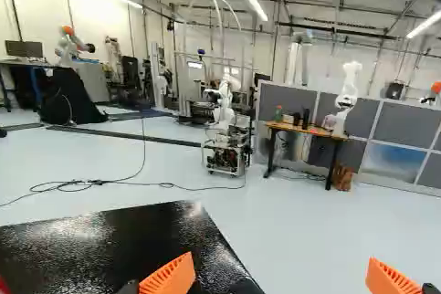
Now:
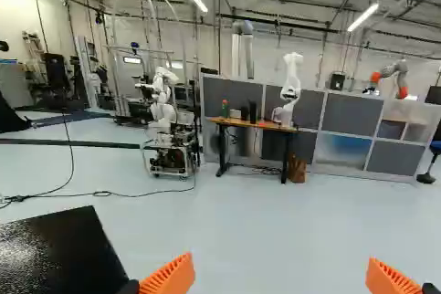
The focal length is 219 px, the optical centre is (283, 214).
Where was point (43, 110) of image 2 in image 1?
[118, 106]
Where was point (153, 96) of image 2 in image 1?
[218, 100]
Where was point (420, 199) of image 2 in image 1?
out of view
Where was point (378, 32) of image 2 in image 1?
[440, 39]
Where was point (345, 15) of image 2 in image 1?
[406, 21]
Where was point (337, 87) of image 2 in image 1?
[393, 96]
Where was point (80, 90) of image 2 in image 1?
[149, 90]
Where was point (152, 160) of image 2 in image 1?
[208, 158]
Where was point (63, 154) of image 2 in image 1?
[135, 147]
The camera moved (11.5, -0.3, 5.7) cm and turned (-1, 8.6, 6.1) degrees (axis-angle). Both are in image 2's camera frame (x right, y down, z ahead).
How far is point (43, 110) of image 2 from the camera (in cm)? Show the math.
Same point in image 1: (118, 106)
Lens distortion: too large to triangulate
Estimated depth ~ 534.2 cm
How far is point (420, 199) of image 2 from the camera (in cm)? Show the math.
Same point in image 1: out of view, so can't triangulate
Estimated depth ~ 300.3 cm
